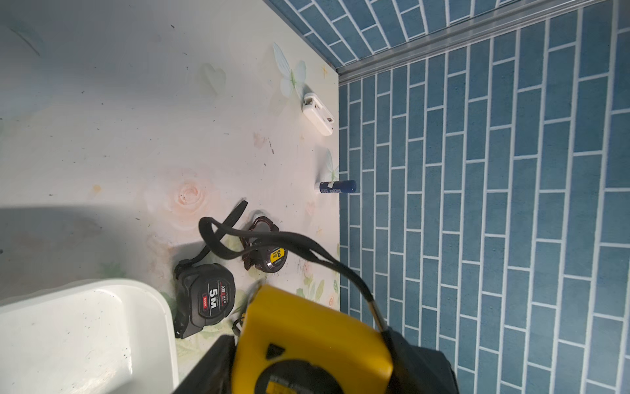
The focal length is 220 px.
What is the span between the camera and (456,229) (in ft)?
1.721

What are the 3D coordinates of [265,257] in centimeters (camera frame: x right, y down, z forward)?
(-6.7, 6.8, 34.8)

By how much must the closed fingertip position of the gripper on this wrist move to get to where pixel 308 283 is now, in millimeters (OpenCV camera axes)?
(1, 113, 440)

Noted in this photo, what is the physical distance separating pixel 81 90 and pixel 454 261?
2.244 ft

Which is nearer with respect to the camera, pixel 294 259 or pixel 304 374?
pixel 304 374

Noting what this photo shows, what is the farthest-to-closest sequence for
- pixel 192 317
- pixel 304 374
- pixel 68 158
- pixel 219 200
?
pixel 219 200 > pixel 192 317 > pixel 68 158 > pixel 304 374

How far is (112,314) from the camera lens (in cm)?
21.9

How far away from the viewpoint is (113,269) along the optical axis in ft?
0.719

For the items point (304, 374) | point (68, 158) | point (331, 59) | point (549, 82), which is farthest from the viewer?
point (331, 59)

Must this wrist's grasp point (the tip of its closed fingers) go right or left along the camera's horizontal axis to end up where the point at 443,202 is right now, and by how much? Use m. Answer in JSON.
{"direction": "right", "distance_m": 0.329}

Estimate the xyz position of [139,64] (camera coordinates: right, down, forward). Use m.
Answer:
(-0.176, -0.144, 0.231)

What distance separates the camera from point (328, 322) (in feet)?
0.258

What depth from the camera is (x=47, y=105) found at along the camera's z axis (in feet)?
0.591

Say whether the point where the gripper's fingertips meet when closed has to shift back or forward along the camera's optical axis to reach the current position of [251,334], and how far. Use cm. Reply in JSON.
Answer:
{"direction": "back", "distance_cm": 2.0}

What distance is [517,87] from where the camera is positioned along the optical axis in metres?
0.448

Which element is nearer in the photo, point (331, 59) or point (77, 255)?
point (77, 255)

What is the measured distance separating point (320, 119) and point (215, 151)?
282mm

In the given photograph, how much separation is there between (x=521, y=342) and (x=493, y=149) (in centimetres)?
39.4

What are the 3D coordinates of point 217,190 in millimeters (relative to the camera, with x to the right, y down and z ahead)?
(-129, -28, 313)

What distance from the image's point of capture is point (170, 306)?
0.267 meters

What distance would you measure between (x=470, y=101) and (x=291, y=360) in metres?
0.615

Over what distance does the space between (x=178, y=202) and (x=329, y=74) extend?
1.647 feet

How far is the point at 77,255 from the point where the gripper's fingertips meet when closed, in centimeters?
23.1

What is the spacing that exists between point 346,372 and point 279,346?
0.92 inches

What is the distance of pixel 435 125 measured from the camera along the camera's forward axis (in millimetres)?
527

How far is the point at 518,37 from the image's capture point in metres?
0.438

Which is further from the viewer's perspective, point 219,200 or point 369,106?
point 369,106
